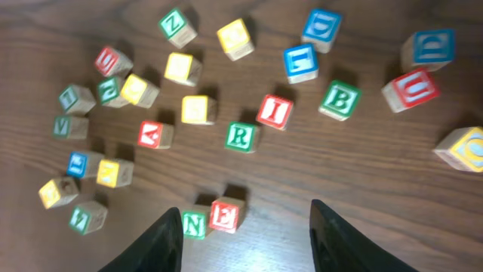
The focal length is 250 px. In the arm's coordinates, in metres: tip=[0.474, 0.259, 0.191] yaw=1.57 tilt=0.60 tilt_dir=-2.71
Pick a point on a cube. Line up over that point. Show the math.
Cube: at (460, 148)
Going straight down, the gripper lands at: (286, 183)
Error right in the picture ≈ 0.155 m
Error up in the picture ≈ 0.038 m
Picture right, in the arm's axes = (cos(yaw), sin(yaw)) = (cos(1.57), sin(1.57)) = (0.001, 1.000)
Picture up, in the arm's axes = (-sin(yaw), cos(yaw)) = (-1.000, 0.001)
Move = error right · picture right + error up · picture up = 0.155 · (0.001, 1.000) + 0.038 · (-1.000, 0.001) = (-0.038, 0.155) m
Goal = tip + move = (0.474, 0.259) + (-0.038, 0.155) = (0.436, 0.414) m
Distance to move = √((-0.038)² + 0.155²) = 0.160 m
Lined up before moving (within 0.02 m)? 0.160 ≥ 0.02, so no
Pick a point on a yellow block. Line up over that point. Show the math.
Yellow block: at (134, 87)
Going straight down, the gripper lands at: (286, 183)
Error right in the picture ≈ -0.184 m
Error up in the picture ≈ 0.117 m
Picture right, in the arm's axes = (cos(yaw), sin(yaw)) = (cos(1.57), sin(1.57)) = (0.001, 1.000)
Picture up, in the arm's axes = (-sin(yaw), cos(yaw)) = (-1.000, 0.001)
Move = error right · picture right + error up · picture up = -0.184 · (0.001, 1.000) + 0.117 · (-1.000, 0.001) = (-0.117, -0.184) m
Goal = tip + move = (0.474, 0.259) + (-0.117, -0.184) = (0.357, 0.075) m
Distance to move = √((-0.117)² + (-0.184)²) = 0.218 m
Lined up before moving (within 0.02 m)? 0.218 ≥ 0.02, so no
